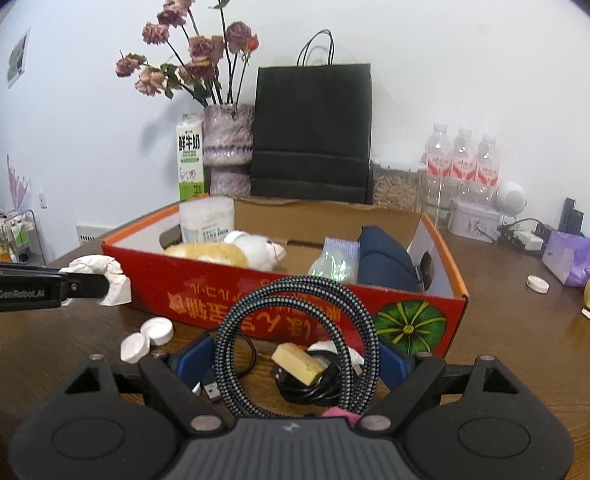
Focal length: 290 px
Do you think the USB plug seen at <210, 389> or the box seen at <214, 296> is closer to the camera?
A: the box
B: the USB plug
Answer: B
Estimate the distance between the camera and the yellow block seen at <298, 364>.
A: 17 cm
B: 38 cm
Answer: A
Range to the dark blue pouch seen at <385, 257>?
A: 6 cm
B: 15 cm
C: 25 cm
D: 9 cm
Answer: C
